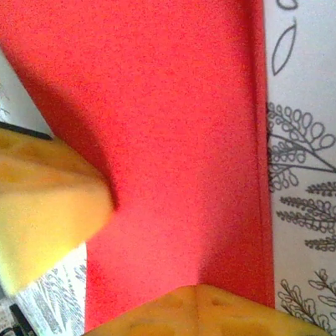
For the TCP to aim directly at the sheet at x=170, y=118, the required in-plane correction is 1cm left and 5cm up.
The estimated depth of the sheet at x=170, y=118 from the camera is 7cm.
